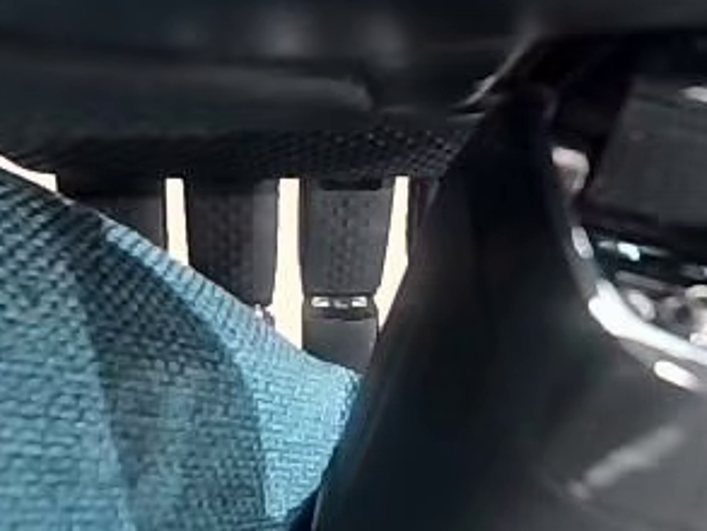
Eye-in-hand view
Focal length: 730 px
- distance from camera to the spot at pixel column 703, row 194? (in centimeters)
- 7.4 cm
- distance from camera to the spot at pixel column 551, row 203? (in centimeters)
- 6.7 cm
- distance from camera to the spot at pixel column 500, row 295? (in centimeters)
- 7.0 cm
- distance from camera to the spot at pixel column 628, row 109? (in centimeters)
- 7.1 cm
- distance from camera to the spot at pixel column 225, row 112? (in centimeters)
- 7.3 cm
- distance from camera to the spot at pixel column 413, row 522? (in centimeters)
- 7.9 cm
